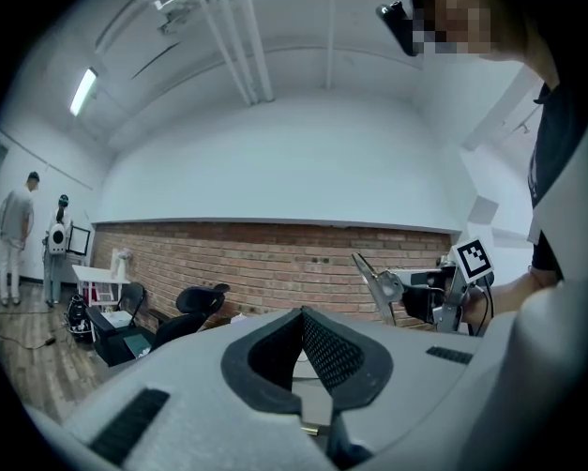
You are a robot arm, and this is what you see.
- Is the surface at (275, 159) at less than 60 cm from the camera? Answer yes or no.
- no
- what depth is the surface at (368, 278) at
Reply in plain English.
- The surface at (368, 278) appears at a camera distance of 25.8 cm.
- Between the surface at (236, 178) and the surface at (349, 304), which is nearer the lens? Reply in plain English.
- Checking the surface at (349, 304) against the surface at (236, 178), the one with less depth is the surface at (349, 304).
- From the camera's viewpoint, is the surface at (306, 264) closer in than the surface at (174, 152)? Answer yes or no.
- yes
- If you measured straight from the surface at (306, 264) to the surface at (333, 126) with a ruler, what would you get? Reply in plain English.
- The vector from the surface at (306, 264) to the surface at (333, 126) has a length of 110.9 cm.
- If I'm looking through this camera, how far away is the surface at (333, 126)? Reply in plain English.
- The camera sees the surface at (333, 126) at a depth of 97.3 cm.
